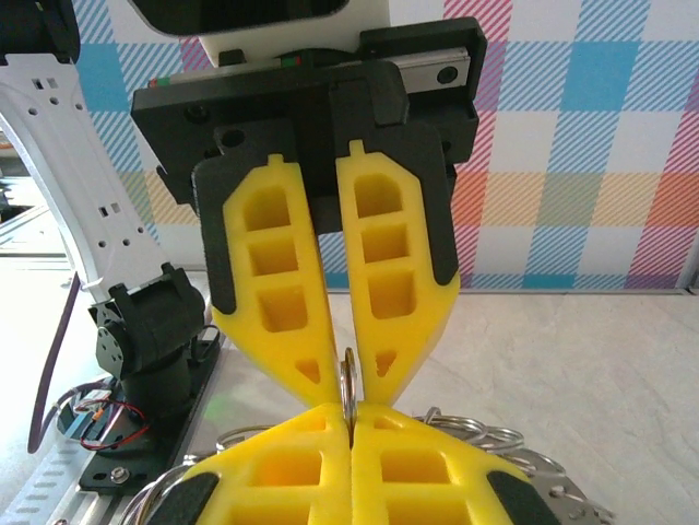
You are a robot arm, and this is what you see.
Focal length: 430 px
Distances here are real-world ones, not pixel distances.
Calculate the distance from the point at (255, 116) to the point at (192, 336). A rough figure will do. Answer: 13 in.
Calculate the distance from the point at (501, 39) to the point at (161, 116). A rough figure will do. Answer: 23 in.
Calculate the distance from the point at (504, 423) to the point at (66, 361). A rough figure will do. Answer: 20 in.
